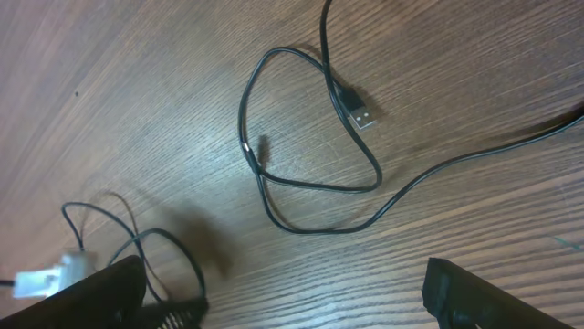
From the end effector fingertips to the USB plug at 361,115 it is 0.13m.
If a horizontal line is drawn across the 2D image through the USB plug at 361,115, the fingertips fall below it.
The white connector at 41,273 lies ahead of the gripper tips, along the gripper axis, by 0.11m.
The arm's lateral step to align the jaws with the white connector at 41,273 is 0.21m left.
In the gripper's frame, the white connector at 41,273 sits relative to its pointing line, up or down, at 0.11m down.
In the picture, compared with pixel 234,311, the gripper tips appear higher.
